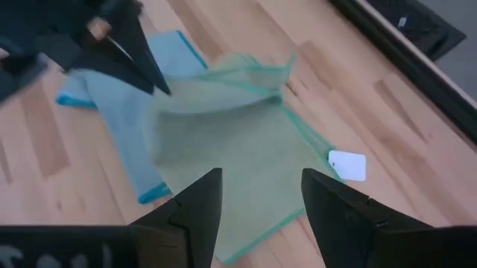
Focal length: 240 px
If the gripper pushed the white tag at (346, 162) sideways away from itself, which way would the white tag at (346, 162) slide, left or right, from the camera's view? right
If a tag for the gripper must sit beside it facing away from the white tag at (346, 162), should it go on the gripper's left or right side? left
